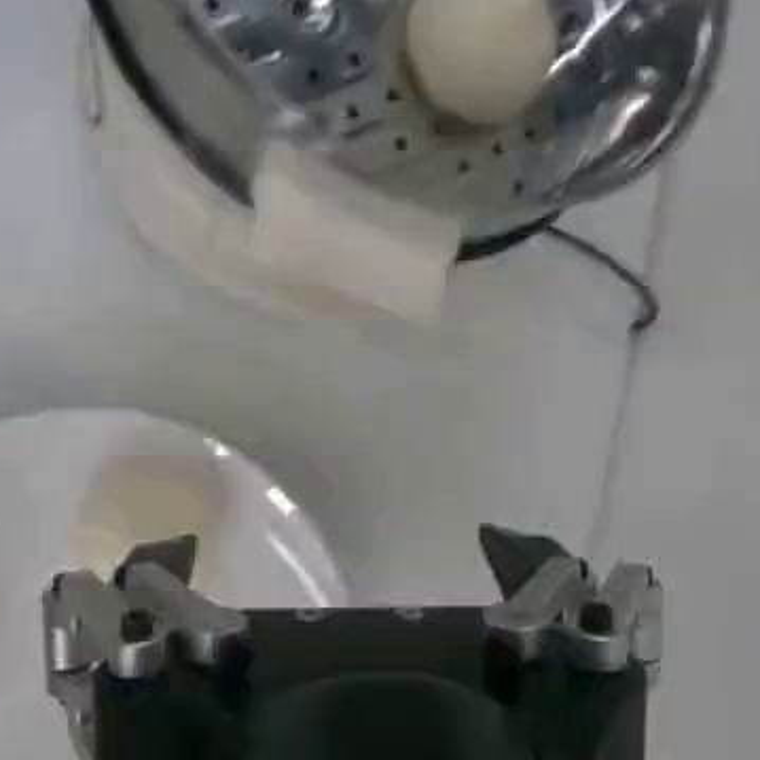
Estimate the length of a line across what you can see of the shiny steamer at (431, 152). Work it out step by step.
Actual size ≈ 28.9 cm
Endpoints: (98, 152), (670, 152)
Apparent size = 670 - 98 = 572 px
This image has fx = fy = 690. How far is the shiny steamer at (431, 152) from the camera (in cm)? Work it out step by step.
Depth = focal length * actual size / apparent size = 690 * 28.9 / 572 = 34.9 cm
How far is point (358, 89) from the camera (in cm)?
32.5
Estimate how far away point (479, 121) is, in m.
0.339
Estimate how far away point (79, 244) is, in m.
0.415
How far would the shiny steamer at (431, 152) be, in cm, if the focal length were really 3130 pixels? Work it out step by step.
Depth = focal length * actual size / apparent size = 3130 * 28.9 / 572 = 158.1 cm
